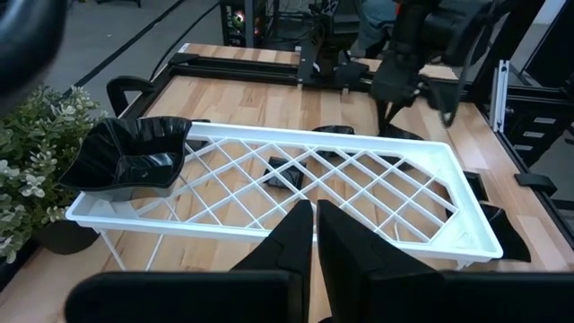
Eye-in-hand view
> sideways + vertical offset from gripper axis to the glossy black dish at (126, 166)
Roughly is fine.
Shift 0.17 metres to the left and 0.04 metres down.
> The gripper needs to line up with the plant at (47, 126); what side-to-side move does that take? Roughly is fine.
0.24 metres to the left, more or less.
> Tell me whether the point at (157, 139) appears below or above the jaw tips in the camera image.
In the camera image, the point at (157, 139) is above the jaw tips.
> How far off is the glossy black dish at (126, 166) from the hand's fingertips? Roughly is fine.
Looks like 0.24 metres.
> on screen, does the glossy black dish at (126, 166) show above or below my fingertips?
In the photo, the glossy black dish at (126, 166) is above the fingertips.
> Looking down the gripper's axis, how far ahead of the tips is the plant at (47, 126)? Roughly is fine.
0.17 metres along the approach axis.
